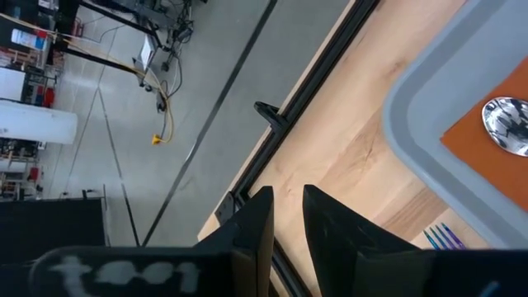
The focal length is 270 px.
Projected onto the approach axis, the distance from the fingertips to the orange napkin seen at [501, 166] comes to 12.1cm.
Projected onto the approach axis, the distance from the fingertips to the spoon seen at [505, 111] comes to 12.1cm.
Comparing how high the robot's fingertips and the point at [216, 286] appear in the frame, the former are higher.
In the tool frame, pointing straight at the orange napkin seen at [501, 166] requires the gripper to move down.
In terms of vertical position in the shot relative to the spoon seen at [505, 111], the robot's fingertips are further down.
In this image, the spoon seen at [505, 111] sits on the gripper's right.
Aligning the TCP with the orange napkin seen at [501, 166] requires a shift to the right.
